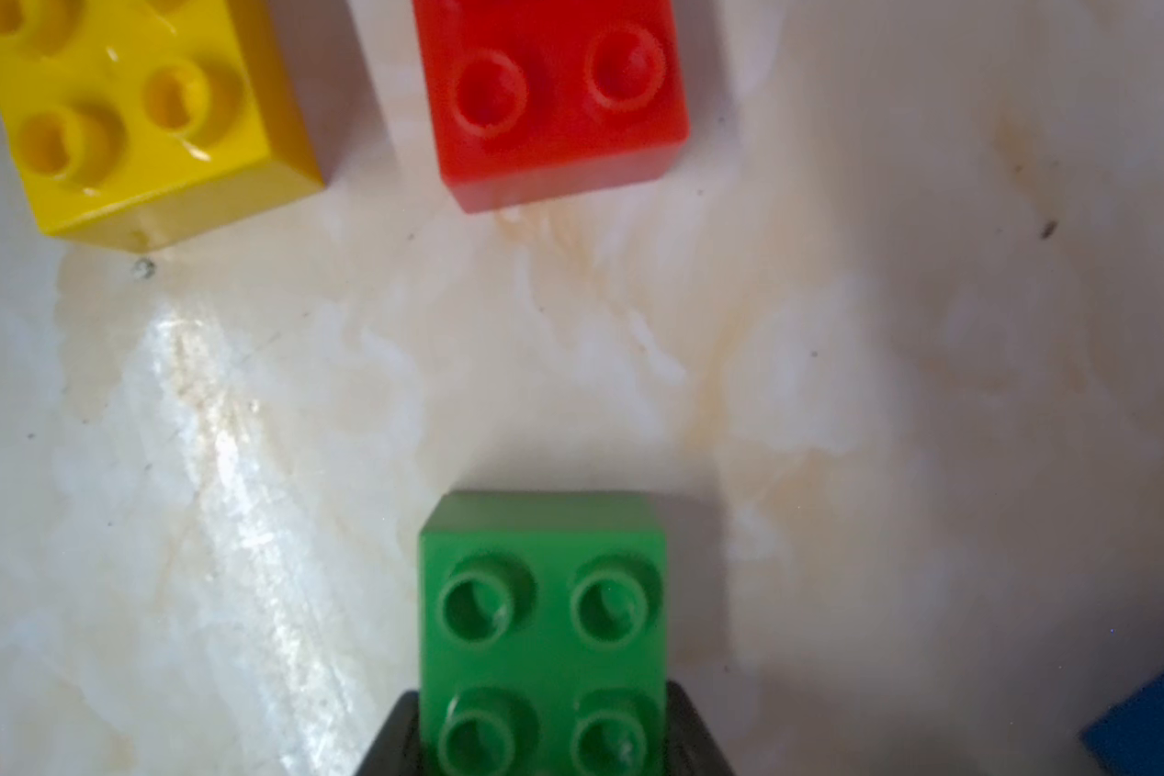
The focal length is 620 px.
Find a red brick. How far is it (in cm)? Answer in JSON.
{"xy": [542, 33], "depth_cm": 7.7}
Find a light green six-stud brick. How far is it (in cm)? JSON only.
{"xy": [542, 605], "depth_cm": 8.0}
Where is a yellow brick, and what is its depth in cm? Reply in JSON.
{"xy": [114, 33], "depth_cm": 7.7}
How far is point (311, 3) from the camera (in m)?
0.10
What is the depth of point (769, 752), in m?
0.10
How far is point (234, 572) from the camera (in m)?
0.10
